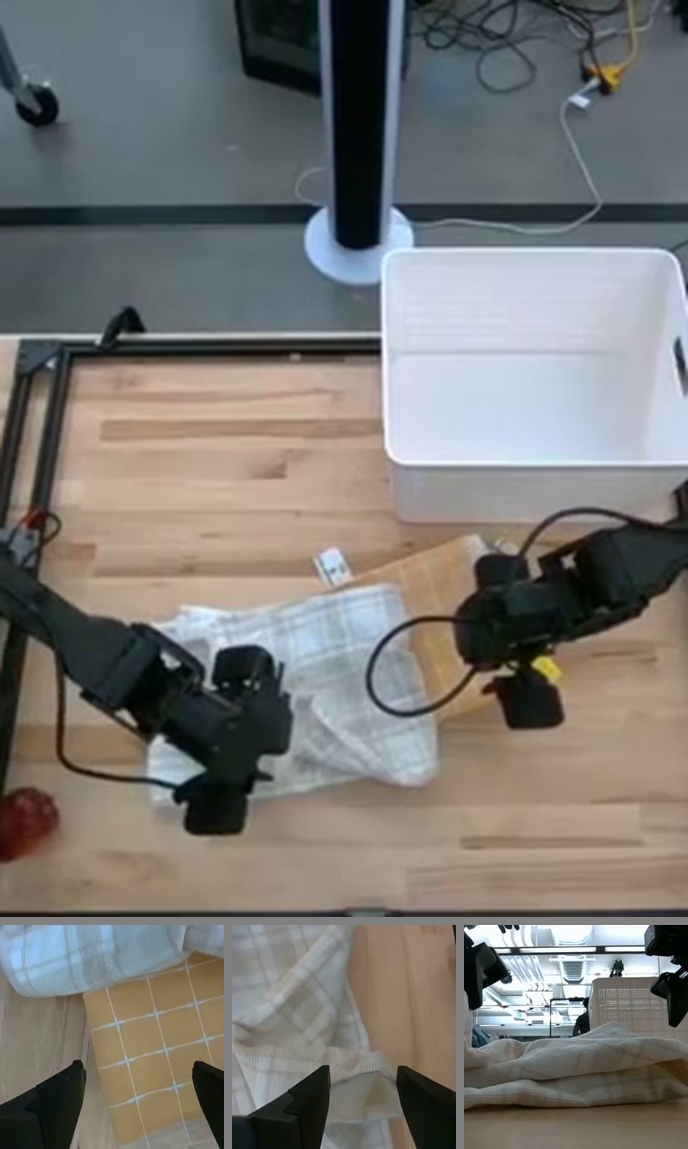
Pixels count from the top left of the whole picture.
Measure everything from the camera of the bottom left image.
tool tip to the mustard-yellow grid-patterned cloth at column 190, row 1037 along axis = 65 millimetres
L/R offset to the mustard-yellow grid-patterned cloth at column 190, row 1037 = 43 millimetres to the right
